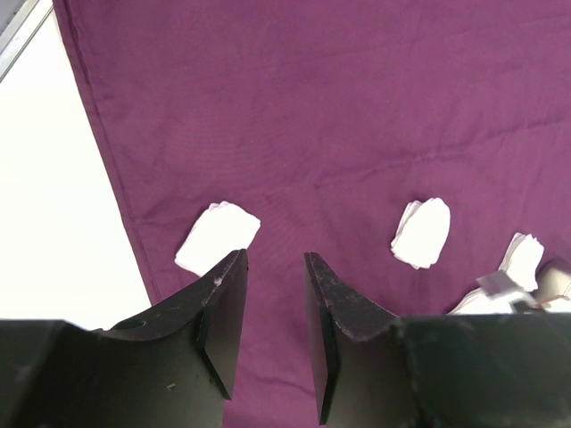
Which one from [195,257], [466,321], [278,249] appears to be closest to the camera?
[466,321]

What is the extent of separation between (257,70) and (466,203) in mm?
289

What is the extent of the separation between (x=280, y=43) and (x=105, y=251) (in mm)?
250

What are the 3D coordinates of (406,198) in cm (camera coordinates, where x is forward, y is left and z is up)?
(39.5, -13.4, 2.3)

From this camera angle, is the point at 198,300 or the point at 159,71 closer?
the point at 198,300

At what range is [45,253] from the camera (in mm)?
300

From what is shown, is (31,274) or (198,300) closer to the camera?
(198,300)

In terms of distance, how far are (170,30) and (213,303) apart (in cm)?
28.7

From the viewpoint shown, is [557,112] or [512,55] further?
[557,112]

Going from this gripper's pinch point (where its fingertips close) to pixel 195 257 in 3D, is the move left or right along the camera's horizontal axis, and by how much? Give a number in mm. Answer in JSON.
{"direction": "left", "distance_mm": 81}

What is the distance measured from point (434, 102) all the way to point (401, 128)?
5.0 cm

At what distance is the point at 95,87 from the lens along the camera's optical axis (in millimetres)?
283

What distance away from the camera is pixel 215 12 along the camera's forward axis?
0.996ft

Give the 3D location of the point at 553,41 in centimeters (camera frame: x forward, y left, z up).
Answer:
(41.6, -31.9, 21.3)

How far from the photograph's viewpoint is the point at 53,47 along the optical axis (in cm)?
27.7

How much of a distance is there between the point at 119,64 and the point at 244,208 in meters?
0.16

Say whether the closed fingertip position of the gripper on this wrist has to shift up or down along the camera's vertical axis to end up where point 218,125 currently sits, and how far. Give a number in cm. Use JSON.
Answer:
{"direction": "up", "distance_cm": 10.2}

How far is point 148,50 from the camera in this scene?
0.958 feet

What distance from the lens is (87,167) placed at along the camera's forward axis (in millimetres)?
297

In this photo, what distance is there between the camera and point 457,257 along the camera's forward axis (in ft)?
1.41

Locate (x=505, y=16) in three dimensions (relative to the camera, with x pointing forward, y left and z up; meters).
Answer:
(0.392, -0.247, 0.230)

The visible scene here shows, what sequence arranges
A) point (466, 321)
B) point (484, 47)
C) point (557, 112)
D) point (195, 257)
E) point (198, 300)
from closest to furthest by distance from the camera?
point (466, 321), point (198, 300), point (195, 257), point (484, 47), point (557, 112)

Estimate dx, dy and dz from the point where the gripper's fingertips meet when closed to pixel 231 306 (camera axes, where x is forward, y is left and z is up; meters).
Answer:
(-0.043, 0.011, -0.010)

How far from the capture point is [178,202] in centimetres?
32.2

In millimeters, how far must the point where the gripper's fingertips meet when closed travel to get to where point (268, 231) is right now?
205

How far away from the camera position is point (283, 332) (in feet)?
1.25

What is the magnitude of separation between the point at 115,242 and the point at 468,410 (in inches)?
13.08
